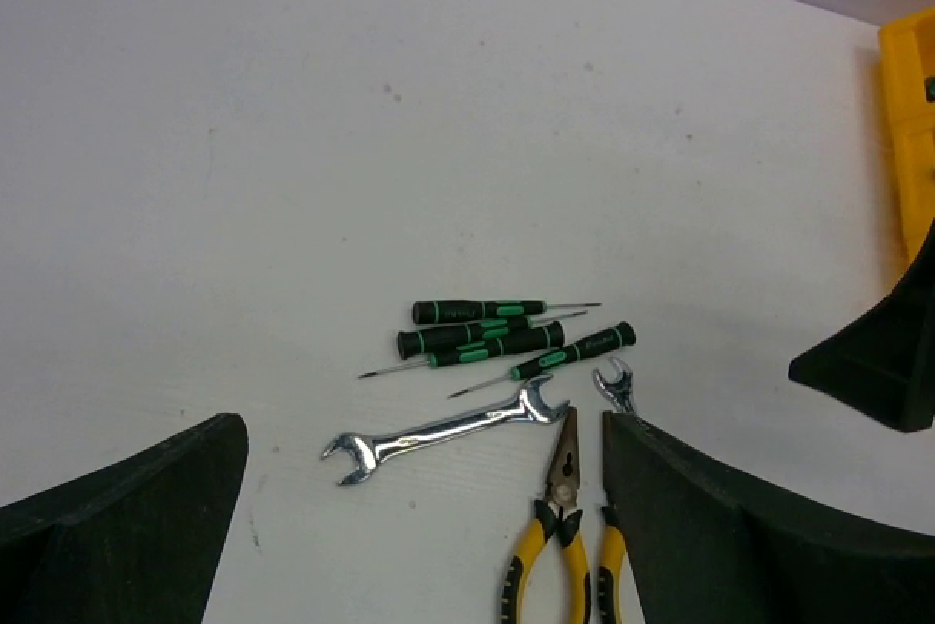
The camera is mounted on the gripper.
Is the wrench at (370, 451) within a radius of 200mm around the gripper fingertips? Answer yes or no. no
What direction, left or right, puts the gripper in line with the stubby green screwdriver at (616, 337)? right
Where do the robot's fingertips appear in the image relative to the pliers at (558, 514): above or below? above
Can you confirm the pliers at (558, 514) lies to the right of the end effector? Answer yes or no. yes
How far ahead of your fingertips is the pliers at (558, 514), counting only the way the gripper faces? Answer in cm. roughly 8.8cm
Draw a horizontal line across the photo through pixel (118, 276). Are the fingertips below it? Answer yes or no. yes
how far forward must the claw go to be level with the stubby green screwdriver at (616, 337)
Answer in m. roughly 0.204m
